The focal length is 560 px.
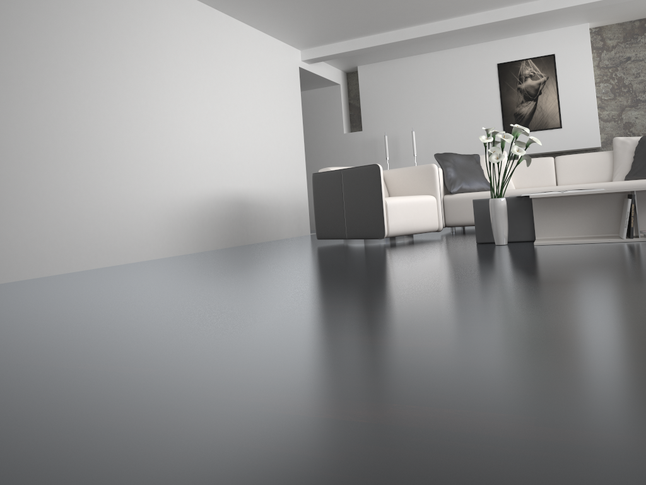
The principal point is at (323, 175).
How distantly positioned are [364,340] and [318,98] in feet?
25.5

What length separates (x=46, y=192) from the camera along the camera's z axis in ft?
12.6

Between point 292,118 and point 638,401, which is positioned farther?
point 292,118

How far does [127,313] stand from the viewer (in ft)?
6.49

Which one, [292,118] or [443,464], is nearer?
[443,464]

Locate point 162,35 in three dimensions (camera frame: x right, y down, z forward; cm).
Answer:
(-146, -127, 506)

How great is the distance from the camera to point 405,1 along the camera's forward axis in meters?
6.03

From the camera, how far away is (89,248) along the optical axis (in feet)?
13.5

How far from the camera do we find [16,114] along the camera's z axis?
368 centimetres

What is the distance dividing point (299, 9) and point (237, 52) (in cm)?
83

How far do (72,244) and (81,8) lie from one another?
1792 mm

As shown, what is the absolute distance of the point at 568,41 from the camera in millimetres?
7364

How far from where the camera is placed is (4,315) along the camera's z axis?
7.03ft

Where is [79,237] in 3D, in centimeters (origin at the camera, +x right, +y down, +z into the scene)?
(-177, 45, 404)

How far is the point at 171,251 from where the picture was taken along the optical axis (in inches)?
193

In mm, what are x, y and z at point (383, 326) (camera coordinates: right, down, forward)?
(159, 398, 1466)

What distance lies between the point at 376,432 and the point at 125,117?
4.22m

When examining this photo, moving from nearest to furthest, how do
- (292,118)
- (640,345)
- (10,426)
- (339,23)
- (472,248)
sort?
(10,426), (640,345), (472,248), (339,23), (292,118)

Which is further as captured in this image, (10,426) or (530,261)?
(530,261)

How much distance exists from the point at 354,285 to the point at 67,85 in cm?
291

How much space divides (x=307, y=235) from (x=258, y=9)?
2910 mm

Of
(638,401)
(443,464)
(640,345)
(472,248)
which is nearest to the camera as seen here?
(443,464)

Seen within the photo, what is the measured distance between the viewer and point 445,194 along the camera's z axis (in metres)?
5.67
